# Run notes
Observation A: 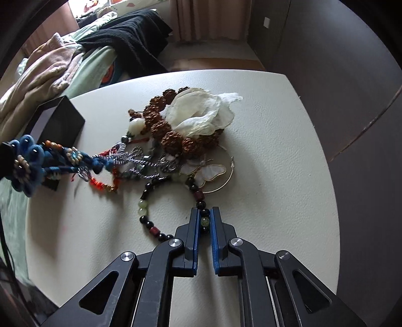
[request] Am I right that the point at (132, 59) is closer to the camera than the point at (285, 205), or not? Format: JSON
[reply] {"answer": false}
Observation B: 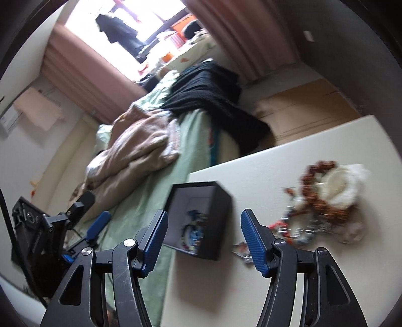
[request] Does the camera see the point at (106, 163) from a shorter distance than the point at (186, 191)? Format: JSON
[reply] {"answer": false}
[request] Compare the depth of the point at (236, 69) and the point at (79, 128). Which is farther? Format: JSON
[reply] {"answer": "point at (79, 128)"}
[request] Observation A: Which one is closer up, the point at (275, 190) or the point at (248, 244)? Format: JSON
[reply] {"answer": "point at (248, 244)"}
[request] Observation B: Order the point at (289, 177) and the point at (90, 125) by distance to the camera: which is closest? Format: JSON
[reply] {"answer": "point at (289, 177)"}
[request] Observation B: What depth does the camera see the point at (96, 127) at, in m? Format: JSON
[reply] {"answer_m": 1.92}
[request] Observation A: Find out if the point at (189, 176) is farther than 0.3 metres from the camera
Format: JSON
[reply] {"answer": false}
